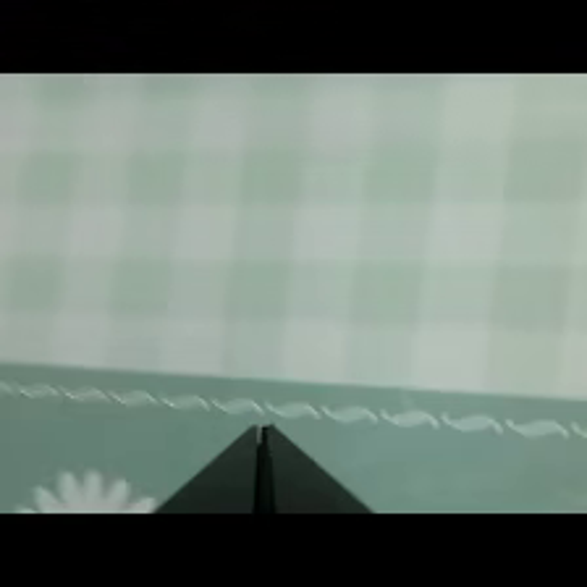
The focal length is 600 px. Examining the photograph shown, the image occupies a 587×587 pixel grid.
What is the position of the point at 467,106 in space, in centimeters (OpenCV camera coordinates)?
(13.2, -13.6, 37.3)

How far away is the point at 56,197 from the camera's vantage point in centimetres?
45.8

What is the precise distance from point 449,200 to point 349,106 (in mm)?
92

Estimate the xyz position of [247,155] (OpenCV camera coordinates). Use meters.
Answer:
(-0.005, -0.118, 0.415)

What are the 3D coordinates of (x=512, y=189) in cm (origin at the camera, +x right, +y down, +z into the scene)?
(15.5, -8.2, 36.3)

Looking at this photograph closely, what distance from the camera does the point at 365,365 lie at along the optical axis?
38.5cm

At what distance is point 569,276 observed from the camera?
1.158 ft

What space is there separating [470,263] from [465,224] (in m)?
0.025

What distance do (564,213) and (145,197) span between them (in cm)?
27.5

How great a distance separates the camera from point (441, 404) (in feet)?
1.230

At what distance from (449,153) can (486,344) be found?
0.397 ft

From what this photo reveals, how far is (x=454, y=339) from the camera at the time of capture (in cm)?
37.0

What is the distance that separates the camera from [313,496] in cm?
13.9

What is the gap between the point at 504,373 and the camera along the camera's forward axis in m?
0.363

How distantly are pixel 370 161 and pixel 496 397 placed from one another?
168 mm

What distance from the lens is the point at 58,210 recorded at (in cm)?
45.6

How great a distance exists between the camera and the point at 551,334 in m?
0.356

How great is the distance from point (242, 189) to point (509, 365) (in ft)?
0.678
